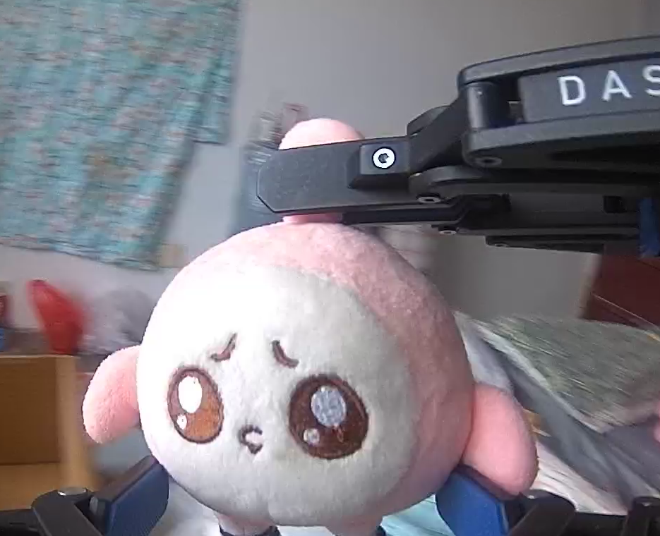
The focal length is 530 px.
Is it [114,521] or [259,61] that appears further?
[259,61]

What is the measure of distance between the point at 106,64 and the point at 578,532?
1883mm

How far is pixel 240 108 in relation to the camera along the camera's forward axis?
186.2 cm

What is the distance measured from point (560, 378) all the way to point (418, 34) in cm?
175.6

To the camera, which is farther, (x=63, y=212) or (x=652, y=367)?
(x=63, y=212)

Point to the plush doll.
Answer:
(308, 397)

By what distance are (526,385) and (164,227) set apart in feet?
4.878

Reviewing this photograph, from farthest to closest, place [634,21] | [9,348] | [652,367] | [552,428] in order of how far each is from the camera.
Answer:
[634,21] → [9,348] → [652,367] → [552,428]

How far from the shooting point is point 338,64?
77.45 inches

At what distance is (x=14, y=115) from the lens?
1503 millimetres

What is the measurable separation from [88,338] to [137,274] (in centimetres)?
30.7

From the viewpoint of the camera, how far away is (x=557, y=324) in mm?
915

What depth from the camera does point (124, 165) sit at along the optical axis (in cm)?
172.8

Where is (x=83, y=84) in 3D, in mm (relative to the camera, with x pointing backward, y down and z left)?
(-1589, -654, 820)

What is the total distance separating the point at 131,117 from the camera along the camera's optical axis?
1697 mm

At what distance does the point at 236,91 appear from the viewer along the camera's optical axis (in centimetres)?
184.0

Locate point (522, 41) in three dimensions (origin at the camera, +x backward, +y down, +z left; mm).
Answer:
(-2280, -1124, -929)

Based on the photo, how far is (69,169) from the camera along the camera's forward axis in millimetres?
1642
